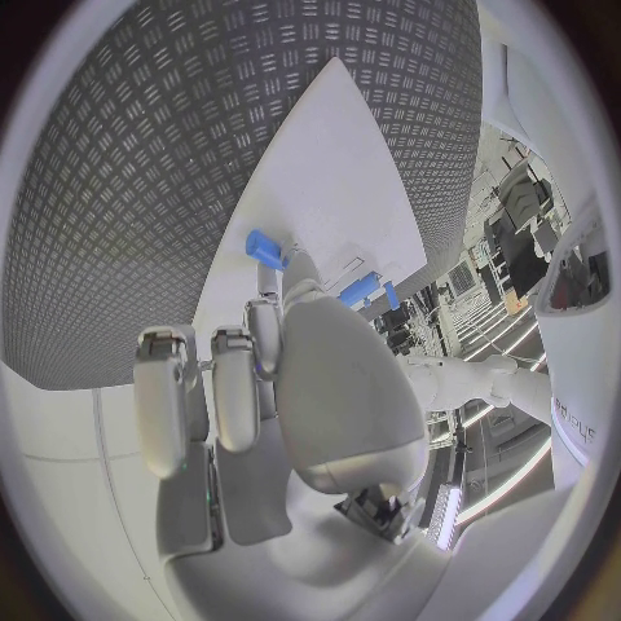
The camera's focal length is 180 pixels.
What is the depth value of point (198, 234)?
~9.5 centimetres
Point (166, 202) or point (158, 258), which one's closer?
point (166, 202)
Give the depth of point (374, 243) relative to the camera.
~17.5 centimetres
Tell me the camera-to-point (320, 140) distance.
~7.2 centimetres
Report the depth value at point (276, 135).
~6.6 centimetres
